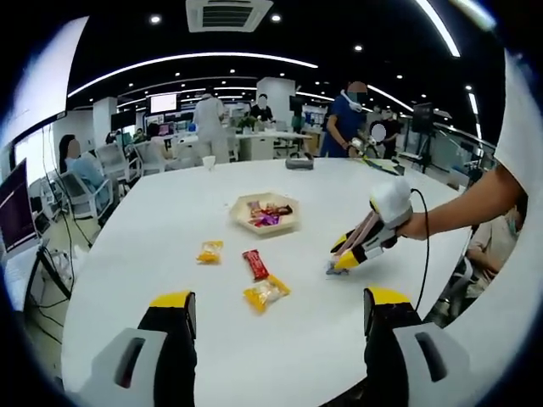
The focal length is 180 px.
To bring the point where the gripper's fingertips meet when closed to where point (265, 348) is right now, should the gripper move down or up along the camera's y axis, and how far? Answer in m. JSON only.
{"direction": "down", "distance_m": 0.157}

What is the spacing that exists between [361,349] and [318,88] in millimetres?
6684

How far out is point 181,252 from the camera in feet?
1.244

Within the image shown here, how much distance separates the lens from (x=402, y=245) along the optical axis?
0.421 meters

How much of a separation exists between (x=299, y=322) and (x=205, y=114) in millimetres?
2358

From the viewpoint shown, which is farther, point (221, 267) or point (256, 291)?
point (221, 267)

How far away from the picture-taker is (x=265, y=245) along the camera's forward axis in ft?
1.395

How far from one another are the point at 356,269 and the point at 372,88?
5693 mm

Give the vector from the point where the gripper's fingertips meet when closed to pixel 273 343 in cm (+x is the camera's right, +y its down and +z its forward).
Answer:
(-0.2, 15.3, 9.0)

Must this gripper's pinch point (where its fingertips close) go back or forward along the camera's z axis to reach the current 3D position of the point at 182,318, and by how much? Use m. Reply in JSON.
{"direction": "back", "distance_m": 0.054}

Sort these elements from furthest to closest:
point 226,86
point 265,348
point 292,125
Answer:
point 226,86 → point 292,125 → point 265,348

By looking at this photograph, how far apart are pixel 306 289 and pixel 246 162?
3.157 feet

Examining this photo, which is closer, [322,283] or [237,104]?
[322,283]

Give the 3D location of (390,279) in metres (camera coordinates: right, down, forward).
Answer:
(0.255, 0.159, 0.320)

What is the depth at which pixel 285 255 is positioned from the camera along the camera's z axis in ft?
1.300

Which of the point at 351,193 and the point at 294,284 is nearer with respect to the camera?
the point at 294,284

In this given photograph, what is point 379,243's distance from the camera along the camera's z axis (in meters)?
0.274

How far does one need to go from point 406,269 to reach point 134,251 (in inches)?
27.37

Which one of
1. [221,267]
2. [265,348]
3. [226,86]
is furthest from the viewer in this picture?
[226,86]

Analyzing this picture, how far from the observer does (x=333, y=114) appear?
142.4 cm

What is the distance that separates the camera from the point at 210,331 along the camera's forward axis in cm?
22.3

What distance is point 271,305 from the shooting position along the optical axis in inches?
11.00

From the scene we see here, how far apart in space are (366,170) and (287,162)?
57.3cm

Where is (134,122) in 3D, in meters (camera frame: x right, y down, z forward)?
(-2.806, -1.694, 2.414)

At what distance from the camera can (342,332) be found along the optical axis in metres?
0.226

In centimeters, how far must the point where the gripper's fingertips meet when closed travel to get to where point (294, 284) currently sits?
22.5

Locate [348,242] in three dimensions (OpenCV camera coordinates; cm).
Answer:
(14.7, 6.9, 34.4)
